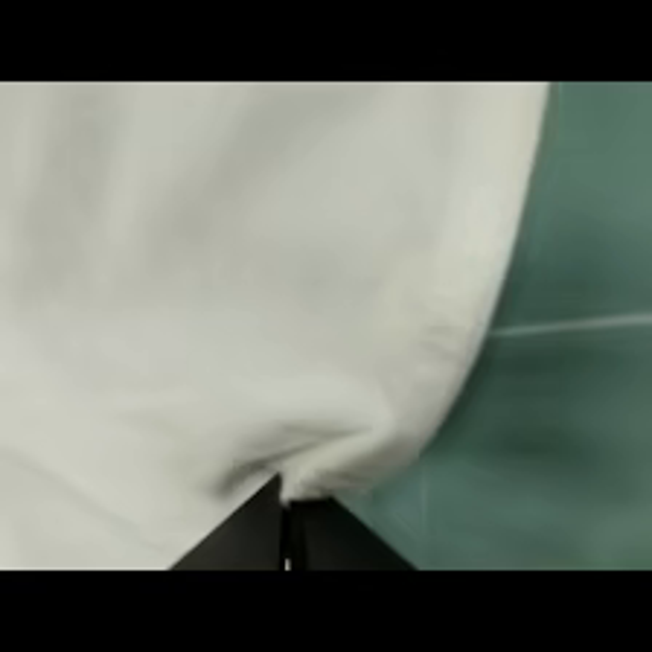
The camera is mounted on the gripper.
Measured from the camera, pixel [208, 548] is 140 mm away.
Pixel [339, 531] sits 149 mm from the camera.
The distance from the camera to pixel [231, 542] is 143 mm.
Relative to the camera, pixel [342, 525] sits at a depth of 151 mm.
